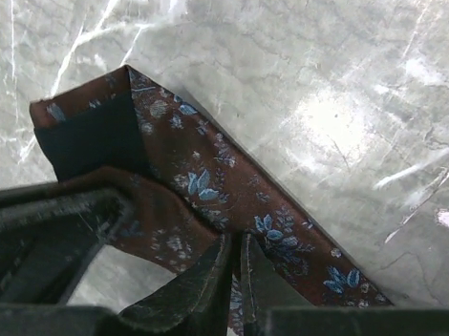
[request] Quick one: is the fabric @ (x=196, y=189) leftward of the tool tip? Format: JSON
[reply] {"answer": true}
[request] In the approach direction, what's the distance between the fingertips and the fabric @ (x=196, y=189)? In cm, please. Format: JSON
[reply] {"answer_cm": 1.8}
